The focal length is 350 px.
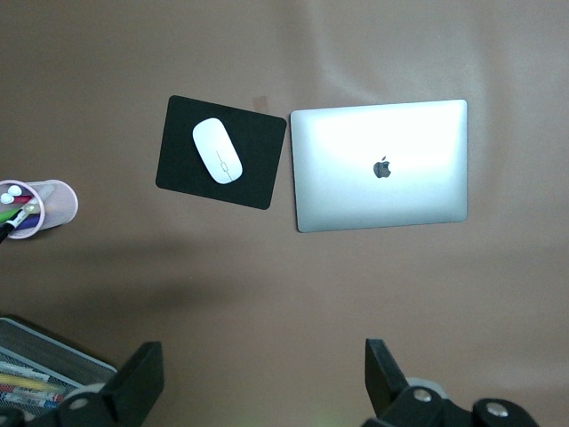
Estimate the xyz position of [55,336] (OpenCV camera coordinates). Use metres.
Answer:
(-0.440, 0.227, 0.648)

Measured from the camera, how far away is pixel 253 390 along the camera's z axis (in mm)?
665

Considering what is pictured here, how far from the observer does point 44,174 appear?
1.988ft

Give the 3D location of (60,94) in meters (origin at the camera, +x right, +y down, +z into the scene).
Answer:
(-0.391, -0.210, 0.586)

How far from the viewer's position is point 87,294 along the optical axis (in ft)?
2.092

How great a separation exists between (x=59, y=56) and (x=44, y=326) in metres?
0.490

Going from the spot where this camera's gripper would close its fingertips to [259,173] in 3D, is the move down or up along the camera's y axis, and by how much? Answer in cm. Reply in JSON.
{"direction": "up", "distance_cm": 13.8}

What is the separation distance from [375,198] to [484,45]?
0.314 m

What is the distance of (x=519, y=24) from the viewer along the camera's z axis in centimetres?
57.0

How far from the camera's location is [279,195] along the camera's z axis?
2.007 ft

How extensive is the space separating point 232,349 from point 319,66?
53.5 cm

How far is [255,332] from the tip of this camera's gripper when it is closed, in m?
0.510

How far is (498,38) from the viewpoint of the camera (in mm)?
574

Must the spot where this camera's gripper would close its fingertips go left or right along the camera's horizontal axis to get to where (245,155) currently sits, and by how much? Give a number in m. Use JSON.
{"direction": "left", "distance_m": 0.062}

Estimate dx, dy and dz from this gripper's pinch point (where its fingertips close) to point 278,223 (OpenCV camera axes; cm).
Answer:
(-0.5, -5.1, 45.5)

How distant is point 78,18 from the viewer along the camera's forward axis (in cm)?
56.9

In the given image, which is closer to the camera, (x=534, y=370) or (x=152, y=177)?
(x=152, y=177)

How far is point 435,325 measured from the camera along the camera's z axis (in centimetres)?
64.6

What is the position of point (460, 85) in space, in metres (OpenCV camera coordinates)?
(0.297, -0.225, 0.585)

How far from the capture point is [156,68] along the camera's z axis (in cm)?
58.0

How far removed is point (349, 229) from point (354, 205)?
4.5 cm

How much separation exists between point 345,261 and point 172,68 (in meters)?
0.453

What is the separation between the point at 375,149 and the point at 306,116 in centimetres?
13.2

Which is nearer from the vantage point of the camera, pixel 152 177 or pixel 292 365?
pixel 152 177
